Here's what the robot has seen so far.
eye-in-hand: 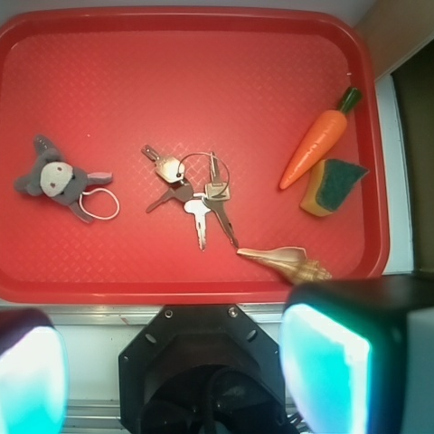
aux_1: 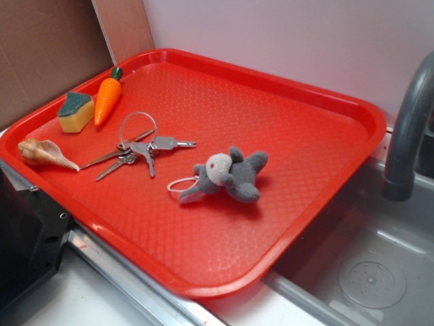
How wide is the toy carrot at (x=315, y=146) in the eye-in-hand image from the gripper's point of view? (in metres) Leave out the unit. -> 0.028
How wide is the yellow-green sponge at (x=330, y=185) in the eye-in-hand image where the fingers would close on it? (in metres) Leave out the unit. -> 0.042
